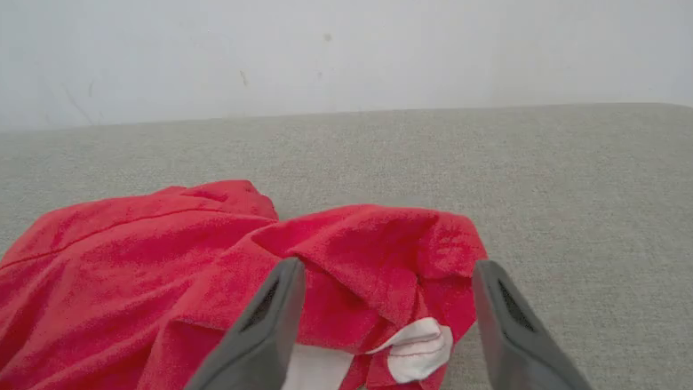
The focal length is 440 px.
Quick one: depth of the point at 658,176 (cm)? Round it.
about 31 cm
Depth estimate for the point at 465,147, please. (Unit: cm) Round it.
about 37 cm
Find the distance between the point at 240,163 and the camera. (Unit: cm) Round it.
about 38 cm
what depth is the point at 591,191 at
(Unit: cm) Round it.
about 30 cm
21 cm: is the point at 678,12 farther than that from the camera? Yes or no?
yes
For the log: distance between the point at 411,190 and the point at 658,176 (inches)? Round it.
about 8 in
